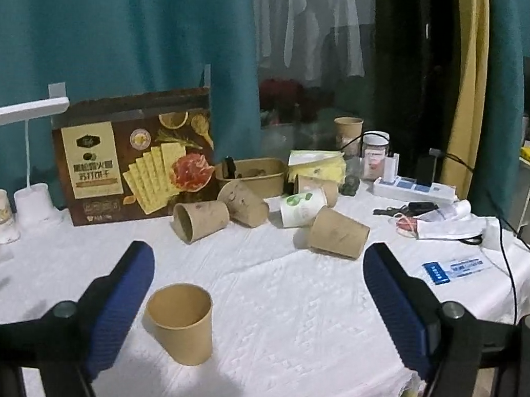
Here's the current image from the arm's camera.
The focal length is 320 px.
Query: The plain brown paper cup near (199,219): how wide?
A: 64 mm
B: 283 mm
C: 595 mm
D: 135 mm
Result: A
